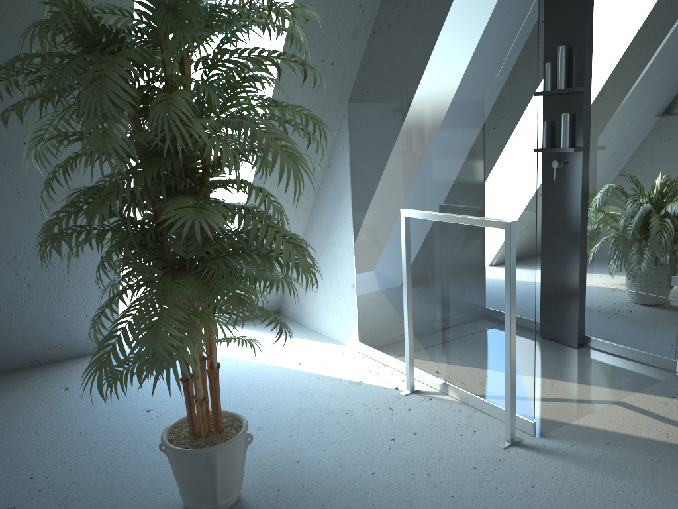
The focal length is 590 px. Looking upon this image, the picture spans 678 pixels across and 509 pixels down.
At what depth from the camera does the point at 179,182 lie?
177 centimetres

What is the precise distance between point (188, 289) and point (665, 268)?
2.27 metres

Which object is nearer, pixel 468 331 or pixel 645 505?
pixel 645 505

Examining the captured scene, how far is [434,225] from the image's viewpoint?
8.58 feet

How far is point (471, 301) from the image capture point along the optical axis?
8.16ft

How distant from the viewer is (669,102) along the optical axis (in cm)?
266

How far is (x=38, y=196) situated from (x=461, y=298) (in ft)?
6.26

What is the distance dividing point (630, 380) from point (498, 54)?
5.42 ft

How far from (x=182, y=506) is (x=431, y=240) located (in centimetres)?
147

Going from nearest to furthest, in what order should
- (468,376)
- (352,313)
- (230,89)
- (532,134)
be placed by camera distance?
1. (230,89)
2. (532,134)
3. (468,376)
4. (352,313)

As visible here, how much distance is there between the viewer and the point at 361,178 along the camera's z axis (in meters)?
3.04

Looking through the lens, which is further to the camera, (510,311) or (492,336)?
(492,336)

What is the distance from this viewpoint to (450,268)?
2568mm

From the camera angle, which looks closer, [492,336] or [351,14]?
[492,336]

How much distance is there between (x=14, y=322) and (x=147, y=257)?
1.59 meters

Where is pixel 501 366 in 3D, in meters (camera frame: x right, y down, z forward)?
(0.66, 0.46, 2.40)

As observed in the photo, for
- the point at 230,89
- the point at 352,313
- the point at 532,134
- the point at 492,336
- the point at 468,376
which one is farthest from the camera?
the point at 352,313

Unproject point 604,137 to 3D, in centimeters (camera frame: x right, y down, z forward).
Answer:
(133, -59, 295)

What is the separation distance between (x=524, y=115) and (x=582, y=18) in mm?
1144

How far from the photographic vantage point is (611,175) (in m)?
2.95

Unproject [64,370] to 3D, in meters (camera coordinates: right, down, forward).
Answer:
(-1.53, 0.65, 3.28)

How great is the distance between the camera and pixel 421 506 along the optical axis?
1.90m

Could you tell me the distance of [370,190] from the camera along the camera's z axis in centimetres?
299
